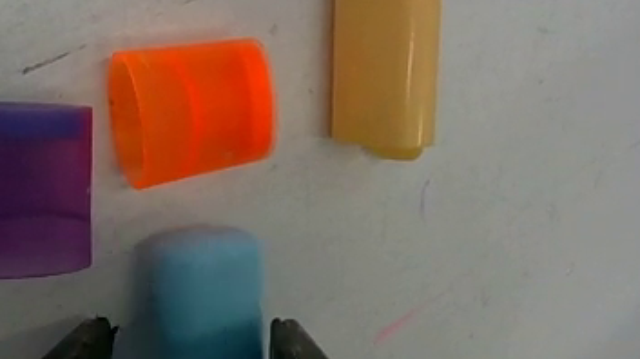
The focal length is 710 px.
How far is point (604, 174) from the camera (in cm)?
23.0
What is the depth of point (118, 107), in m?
0.139
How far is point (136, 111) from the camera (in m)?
0.133
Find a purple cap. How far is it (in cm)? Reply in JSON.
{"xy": [17, 156], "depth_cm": 12.3}
